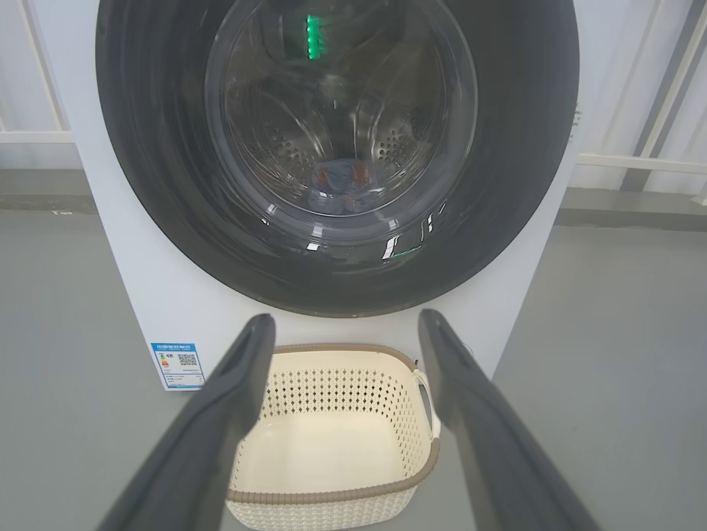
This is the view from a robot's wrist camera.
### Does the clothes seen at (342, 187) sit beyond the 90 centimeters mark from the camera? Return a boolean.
False

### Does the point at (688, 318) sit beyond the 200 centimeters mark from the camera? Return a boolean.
False

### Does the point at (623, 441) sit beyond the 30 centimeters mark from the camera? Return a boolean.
True

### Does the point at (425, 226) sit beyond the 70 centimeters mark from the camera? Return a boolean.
False

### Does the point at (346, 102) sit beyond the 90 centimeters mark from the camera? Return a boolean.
False

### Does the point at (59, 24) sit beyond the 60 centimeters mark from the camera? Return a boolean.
False

